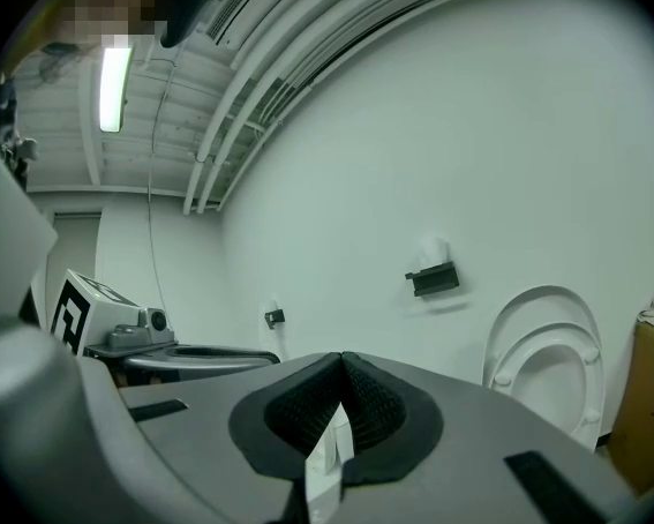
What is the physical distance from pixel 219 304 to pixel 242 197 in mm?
1256

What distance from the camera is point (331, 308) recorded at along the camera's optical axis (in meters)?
0.951

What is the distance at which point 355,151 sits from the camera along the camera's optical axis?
82.0 centimetres

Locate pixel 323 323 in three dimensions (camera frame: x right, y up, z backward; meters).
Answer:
(-0.023, -0.366, -0.998)

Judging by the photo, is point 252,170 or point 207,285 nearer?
point 252,170

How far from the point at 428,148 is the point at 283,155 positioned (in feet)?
3.490

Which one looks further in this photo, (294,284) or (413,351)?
(294,284)

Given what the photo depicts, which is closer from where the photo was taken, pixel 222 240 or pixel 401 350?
pixel 401 350

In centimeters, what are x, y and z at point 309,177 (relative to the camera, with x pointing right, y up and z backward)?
(-11.3, 53.4, -104.6)

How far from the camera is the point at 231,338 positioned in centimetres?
186.5

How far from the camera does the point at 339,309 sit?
2.997 ft

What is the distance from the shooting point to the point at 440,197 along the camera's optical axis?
57.9 cm

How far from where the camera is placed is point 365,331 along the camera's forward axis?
2.664ft

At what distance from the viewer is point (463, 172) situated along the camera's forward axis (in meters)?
0.511

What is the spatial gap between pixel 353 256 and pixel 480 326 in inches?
24.53

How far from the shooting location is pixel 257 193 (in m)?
1.492

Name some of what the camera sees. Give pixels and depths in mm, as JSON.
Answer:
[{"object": "holder", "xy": [433, 282], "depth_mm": 588}]

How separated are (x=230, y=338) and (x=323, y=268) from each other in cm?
168.7
